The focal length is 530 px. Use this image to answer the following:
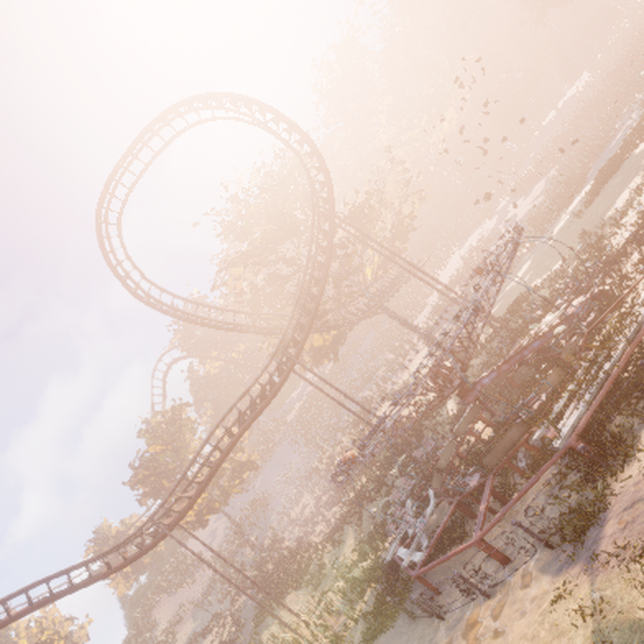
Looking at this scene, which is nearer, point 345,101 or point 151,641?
point 151,641

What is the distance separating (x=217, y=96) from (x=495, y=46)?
53.2m

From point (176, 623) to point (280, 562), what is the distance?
20658 millimetres

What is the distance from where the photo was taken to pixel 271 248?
126 feet

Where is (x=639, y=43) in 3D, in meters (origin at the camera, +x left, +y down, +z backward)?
(-27.78, -23.99, -52.96)

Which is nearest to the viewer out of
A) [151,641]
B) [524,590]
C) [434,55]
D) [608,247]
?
[524,590]

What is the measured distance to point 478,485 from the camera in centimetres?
1460

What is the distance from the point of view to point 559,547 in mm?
10380

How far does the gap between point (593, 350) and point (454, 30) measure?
5935 cm

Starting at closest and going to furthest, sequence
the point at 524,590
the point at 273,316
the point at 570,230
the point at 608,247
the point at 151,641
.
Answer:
the point at 524,590 < the point at 608,247 < the point at 570,230 < the point at 273,316 < the point at 151,641

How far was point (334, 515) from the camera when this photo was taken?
3727 cm

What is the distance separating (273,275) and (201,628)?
3201 centimetres

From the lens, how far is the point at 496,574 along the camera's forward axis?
39.1 feet

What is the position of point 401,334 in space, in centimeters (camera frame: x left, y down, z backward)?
(-816, 171, -5675)

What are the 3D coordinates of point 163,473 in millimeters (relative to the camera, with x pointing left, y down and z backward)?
(13714, 13156, -42807)

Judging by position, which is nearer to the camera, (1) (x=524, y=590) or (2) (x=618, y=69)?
(1) (x=524, y=590)

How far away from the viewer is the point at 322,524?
3755 cm

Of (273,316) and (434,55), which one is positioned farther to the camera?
(434,55)

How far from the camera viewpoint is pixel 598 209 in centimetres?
2862

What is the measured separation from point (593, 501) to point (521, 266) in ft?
108

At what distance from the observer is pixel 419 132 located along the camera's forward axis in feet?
213

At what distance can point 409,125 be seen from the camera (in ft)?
208

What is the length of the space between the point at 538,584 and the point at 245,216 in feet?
123
